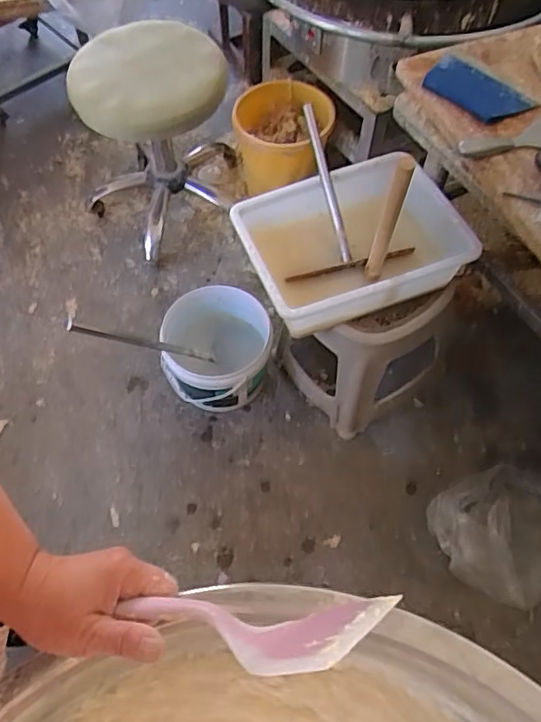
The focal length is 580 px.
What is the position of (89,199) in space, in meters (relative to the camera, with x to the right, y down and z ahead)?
(-0.496, -0.441, 1.554)

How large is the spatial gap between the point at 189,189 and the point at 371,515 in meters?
0.881

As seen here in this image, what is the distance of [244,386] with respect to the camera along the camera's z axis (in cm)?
118.7

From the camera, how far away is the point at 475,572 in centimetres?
106.4

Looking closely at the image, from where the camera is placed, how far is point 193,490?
3.965 feet

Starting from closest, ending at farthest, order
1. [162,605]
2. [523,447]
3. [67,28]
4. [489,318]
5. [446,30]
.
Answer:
[162,605] → [446,30] → [523,447] → [489,318] → [67,28]

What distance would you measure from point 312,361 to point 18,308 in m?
0.749

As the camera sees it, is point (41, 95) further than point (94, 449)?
Yes

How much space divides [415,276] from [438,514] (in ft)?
1.520

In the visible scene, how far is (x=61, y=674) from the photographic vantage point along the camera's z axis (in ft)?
1.297

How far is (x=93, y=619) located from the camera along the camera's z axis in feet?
1.203

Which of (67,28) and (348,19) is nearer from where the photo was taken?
(348,19)

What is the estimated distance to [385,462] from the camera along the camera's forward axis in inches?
48.42

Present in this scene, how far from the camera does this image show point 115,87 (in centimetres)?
118.1

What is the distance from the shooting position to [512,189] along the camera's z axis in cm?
83.5

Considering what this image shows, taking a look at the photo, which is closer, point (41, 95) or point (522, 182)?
point (522, 182)

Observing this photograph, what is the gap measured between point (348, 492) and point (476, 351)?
17.78 inches

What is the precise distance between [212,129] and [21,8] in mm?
560

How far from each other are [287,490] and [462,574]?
1.188 feet

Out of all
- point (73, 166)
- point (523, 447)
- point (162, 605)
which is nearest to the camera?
point (162, 605)

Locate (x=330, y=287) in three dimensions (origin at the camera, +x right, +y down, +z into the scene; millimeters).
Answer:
(103, -128, 1012)

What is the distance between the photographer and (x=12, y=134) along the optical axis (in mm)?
1792

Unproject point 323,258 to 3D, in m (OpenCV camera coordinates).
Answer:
(0.093, -0.182, 1.024)
